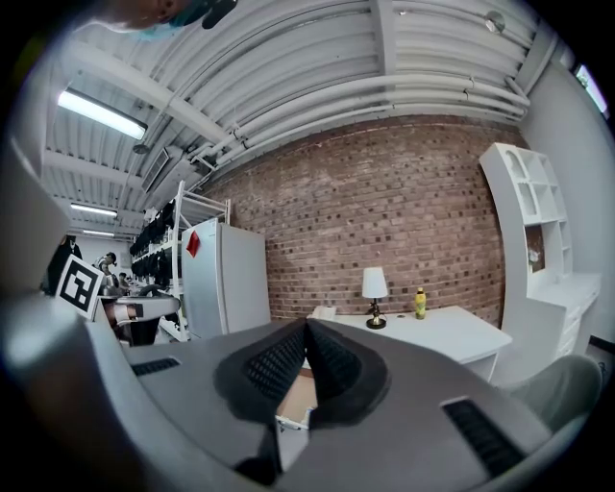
Work out which of the spot at pixel (378, 124) and the spot at pixel (237, 170) is closer to the camera. Reply in plain English.
In this photo, of the spot at pixel (378, 124) and the spot at pixel (237, 170), the one closer to the camera is the spot at pixel (378, 124).
Kindly provide the distance between the spot at pixel (378, 124) and the spot at pixel (288, 303). Reply in plain English.
The spot at pixel (288, 303) lies at a distance from the spot at pixel (378, 124) of about 1.97 m.
What's the camera's distance to the spot at pixel (248, 173)? Reply in plain English.
The spot at pixel (248, 173) has a depth from the camera of 1.62 m.
distance the spot at pixel (248, 173) and the spot at pixel (400, 326)
Reply in plain English.
The 3D distance between the spot at pixel (248, 173) and the spot at pixel (400, 326) comes to 2.12 m.
please estimate depth for the spot at pixel (311, 270)
Reply in plain English.
The spot at pixel (311, 270) lies at roughly 1.22 m from the camera.
Farther one, the spot at pixel (400, 326) or the spot at pixel (288, 303)? Reply in plain English.
Between the spot at pixel (400, 326) and the spot at pixel (288, 303), the greater distance from the camera belongs to the spot at pixel (288, 303).
